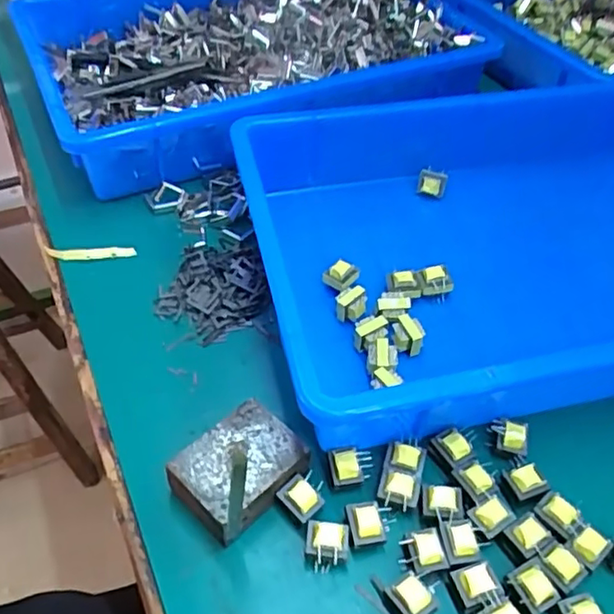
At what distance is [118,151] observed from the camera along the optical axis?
421 millimetres

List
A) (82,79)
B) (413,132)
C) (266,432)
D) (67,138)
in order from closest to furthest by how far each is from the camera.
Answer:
1. (266,432)
2. (67,138)
3. (413,132)
4. (82,79)

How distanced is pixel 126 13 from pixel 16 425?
0.755m

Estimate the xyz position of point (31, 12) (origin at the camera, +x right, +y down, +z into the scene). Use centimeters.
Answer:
(-24.5, -26.2, 53.9)

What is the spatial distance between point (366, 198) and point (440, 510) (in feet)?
0.805

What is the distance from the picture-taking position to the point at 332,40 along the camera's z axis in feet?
1.678

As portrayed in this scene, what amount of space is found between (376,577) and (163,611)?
9.7cm

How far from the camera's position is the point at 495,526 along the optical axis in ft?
0.921

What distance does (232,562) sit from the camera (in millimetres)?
280

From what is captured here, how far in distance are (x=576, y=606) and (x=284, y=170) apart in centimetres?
31.9

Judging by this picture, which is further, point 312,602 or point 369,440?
point 369,440

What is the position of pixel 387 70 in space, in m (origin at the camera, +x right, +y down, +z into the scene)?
(0.062, -0.182, 0.466)

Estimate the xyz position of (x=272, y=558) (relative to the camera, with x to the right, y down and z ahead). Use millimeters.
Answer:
(-16, 118, 283)

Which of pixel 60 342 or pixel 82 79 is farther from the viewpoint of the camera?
pixel 60 342

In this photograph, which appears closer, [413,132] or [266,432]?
[266,432]

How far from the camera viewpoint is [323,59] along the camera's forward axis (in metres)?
0.514

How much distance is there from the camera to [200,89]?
0.466 meters

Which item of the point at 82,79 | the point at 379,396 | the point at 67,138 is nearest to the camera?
the point at 379,396

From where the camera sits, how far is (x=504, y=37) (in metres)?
0.507

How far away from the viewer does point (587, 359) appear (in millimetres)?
285

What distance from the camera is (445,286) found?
1.236 ft

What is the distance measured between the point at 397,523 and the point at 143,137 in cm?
29.6

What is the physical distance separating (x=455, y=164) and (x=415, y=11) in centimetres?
18.0
